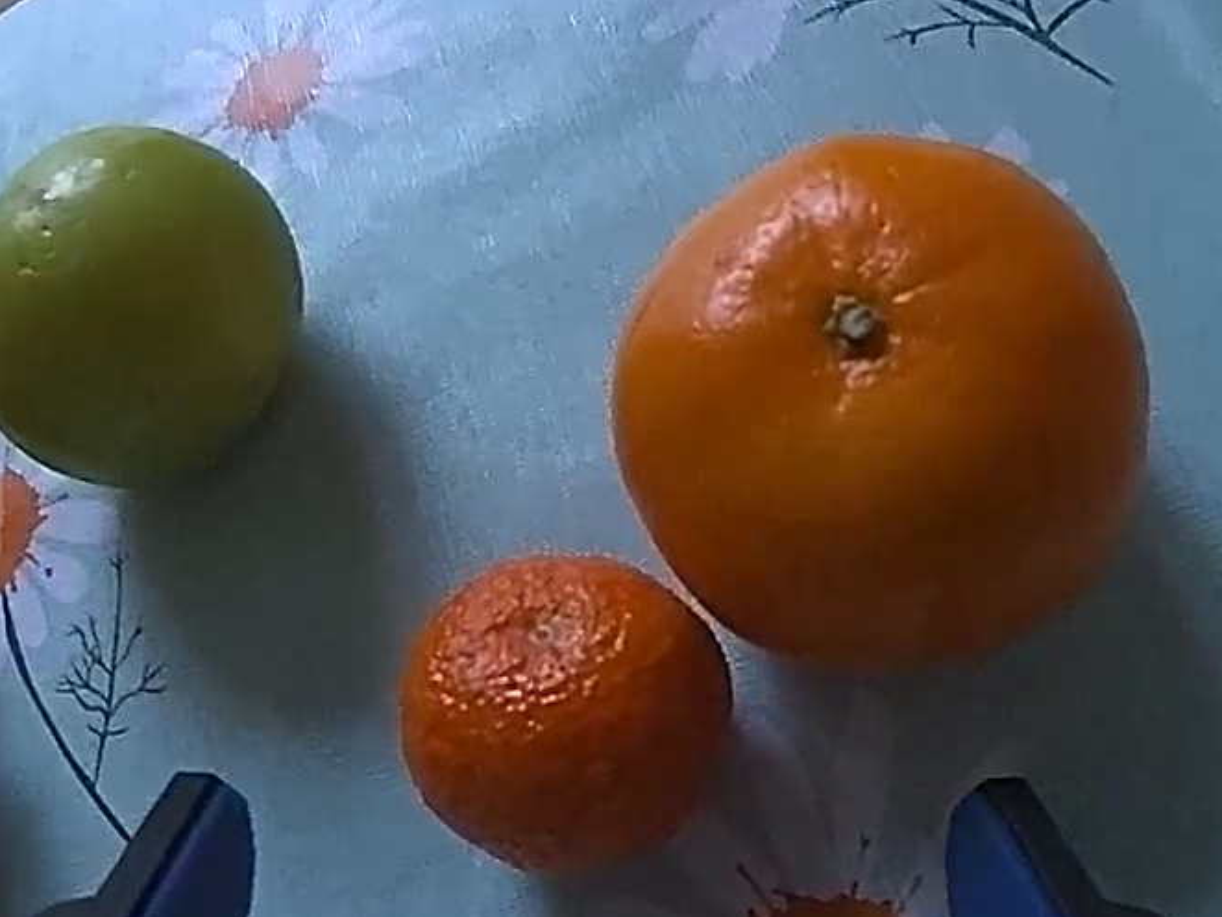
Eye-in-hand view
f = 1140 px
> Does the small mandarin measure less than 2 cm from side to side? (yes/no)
No
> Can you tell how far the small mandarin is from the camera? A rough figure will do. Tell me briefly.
Approximately 11 cm.
